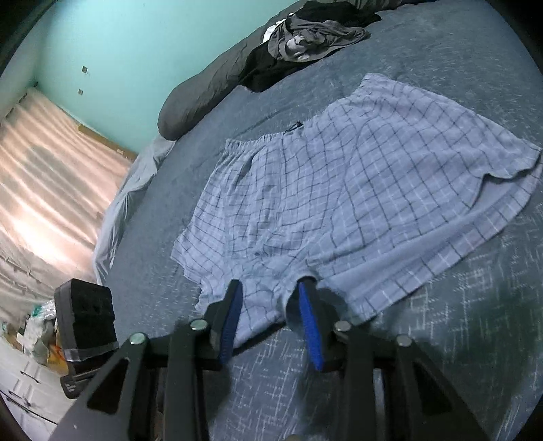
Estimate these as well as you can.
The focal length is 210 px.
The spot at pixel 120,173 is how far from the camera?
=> It's 1.609 meters away.
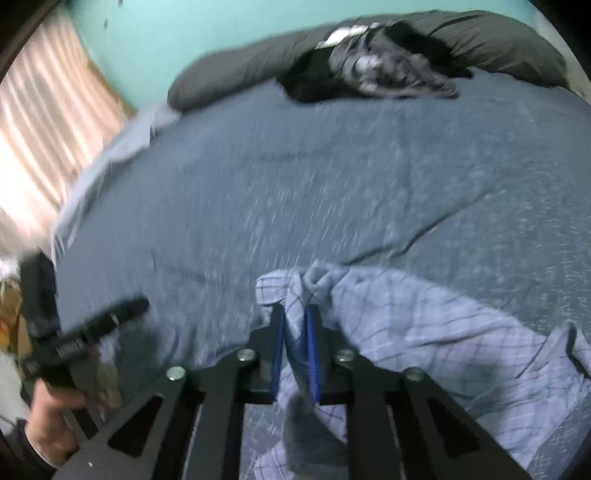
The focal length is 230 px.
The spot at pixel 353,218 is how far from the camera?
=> It's 0.212 meters away.
